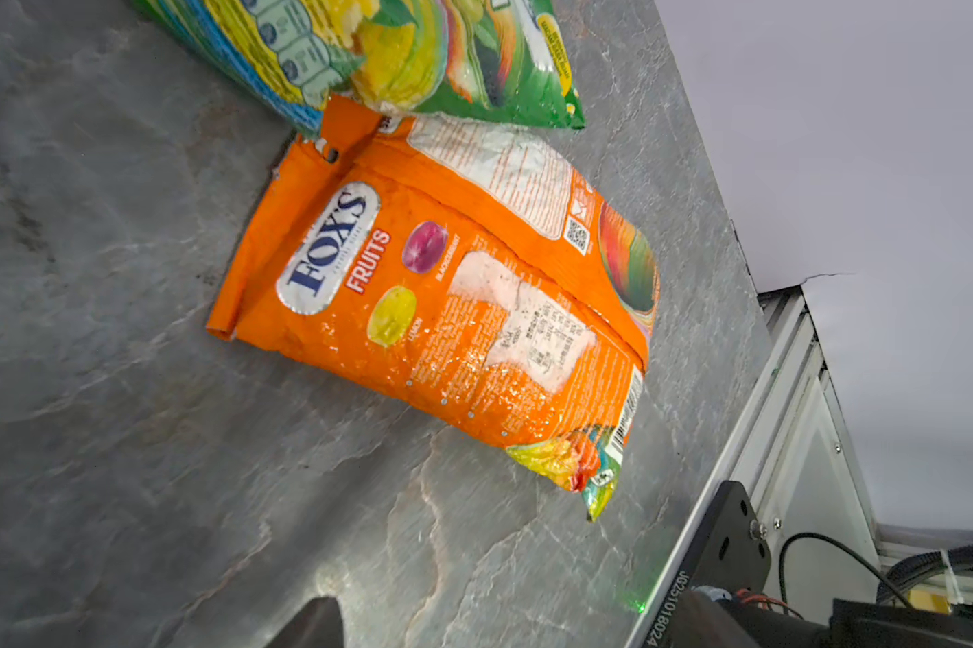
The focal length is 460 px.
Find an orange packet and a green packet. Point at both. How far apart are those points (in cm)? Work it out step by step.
Orange packet: pixel (438, 267), depth ≈ 14.4 cm
Green packet: pixel (434, 33), depth ≈ 13.1 cm
Gap across the image ≈ 6.0 cm
Depth gap = 14.4 - 13.1 = 1.3 cm
Total distance = √(gap across the image² + depth gap²) = √(6.0² + 1.3²) = 6.1 cm
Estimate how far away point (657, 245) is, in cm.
27.8
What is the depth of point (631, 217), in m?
0.264
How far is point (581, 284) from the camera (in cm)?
17.1
